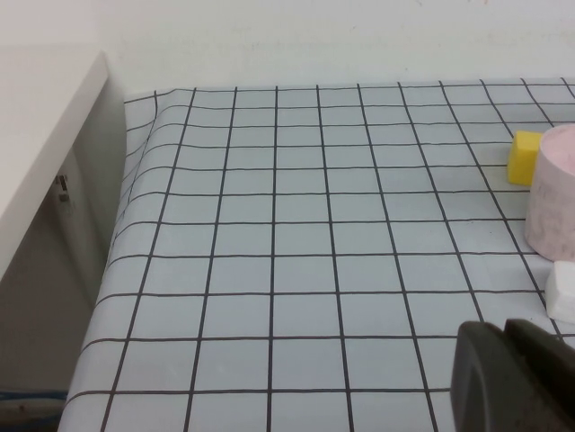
what is distance of the surface at (535, 412) to the camera
Measure in centimeters.
Answer:
Approximately 8 centimeters.
Say whether the white cabinet at (35, 135) is located less than 31 centimeters from the camera that shot this. True or false?
Answer:
False.
Please give distance of the surface at (258, 310) from the white cabinet at (35, 135). Measure in centimeters.
Answer:
Roughly 28 centimeters.
Looking at this photo, what's the depth of the surface at (302, 207) (centimeters)?
Answer:
Looks like 52 centimeters.
